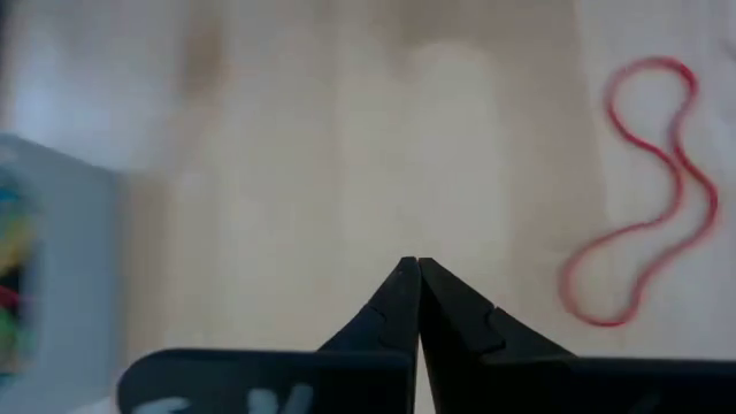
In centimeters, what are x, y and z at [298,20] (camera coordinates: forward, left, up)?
(25.1, 4.9, 13.0)

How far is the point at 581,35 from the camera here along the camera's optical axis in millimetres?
193

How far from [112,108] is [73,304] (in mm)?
153

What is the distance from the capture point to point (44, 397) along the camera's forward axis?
0.740 ft

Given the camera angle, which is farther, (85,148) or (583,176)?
(85,148)

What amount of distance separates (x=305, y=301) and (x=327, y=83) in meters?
0.14

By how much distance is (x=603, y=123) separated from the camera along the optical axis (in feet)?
0.60

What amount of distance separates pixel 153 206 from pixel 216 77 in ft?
0.34

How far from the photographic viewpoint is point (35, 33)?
34.3 cm

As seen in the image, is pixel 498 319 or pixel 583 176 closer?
pixel 498 319

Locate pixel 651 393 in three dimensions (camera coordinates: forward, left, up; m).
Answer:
(0.034, -0.026, -0.017)

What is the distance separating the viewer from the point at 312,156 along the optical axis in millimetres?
232

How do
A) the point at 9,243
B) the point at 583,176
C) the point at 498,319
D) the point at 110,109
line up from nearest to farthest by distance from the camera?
the point at 498,319 → the point at 583,176 → the point at 9,243 → the point at 110,109

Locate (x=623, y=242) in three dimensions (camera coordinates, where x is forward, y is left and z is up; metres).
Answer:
(0.173, -0.118, -0.014)

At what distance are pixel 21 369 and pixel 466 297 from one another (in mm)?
271

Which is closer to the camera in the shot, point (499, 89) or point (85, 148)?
point (499, 89)

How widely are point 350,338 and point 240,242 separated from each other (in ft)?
0.64

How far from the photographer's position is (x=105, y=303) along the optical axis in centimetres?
26.6

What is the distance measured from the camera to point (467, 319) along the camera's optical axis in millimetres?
69

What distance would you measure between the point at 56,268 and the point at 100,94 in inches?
5.80

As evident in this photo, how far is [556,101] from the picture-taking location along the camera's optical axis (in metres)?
0.19

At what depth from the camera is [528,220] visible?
0.19 metres

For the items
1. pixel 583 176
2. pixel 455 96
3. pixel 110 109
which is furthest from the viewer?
pixel 110 109
